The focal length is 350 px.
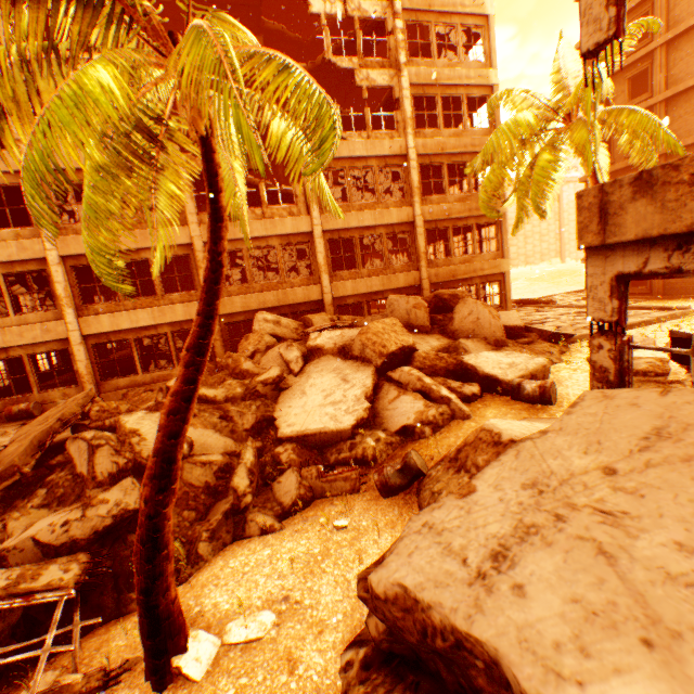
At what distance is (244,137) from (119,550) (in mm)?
5793

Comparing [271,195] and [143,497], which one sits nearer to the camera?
[143,497]

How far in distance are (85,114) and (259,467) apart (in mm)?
6735

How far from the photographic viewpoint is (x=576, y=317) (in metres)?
17.8

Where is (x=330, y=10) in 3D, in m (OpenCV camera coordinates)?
(-0.71, -14.15, 14.59)

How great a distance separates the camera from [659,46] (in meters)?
21.0

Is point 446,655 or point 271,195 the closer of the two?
point 446,655

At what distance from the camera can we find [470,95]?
664 inches

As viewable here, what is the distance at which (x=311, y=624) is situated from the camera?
151 inches

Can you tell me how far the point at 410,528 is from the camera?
112 inches

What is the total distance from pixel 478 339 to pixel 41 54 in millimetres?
11468

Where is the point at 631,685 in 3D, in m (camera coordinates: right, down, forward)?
(1.28, 1.52, 1.56)

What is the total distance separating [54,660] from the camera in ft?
13.6

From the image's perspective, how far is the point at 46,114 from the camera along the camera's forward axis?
3086 millimetres

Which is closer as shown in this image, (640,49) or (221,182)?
(221,182)

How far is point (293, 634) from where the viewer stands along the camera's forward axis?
372 cm

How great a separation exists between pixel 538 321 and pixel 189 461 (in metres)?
17.6

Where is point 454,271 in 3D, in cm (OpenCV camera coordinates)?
(548, -383, 1762)

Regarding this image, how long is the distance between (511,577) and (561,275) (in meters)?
49.2

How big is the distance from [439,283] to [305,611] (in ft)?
52.0

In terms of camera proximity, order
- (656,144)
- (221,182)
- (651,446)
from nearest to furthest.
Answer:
1. (651,446)
2. (221,182)
3. (656,144)

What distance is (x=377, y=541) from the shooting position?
5316mm

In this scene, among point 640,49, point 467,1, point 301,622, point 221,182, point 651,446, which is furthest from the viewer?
point 640,49
